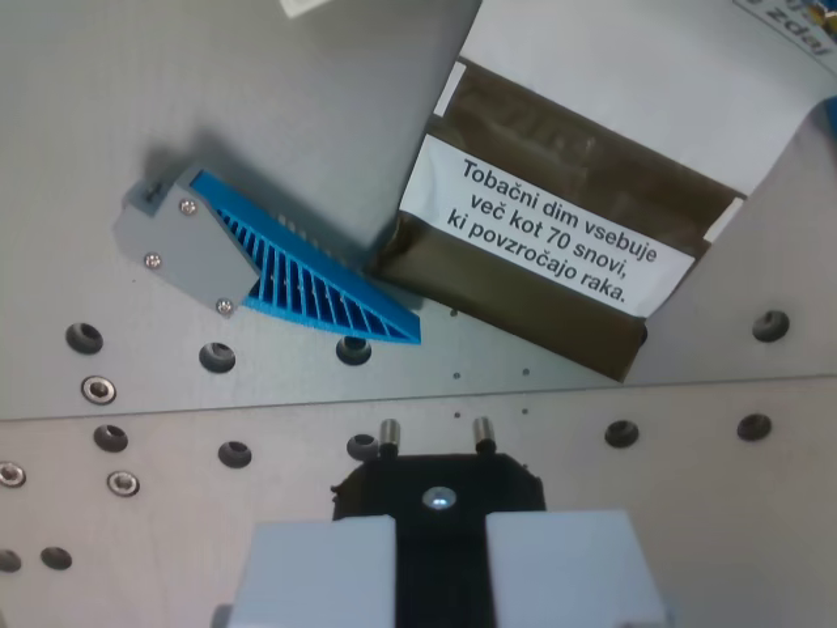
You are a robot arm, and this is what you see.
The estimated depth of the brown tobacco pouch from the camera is fifteen inches.
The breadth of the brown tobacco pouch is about six inches.
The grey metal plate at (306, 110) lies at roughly fourteen inches from the camera.
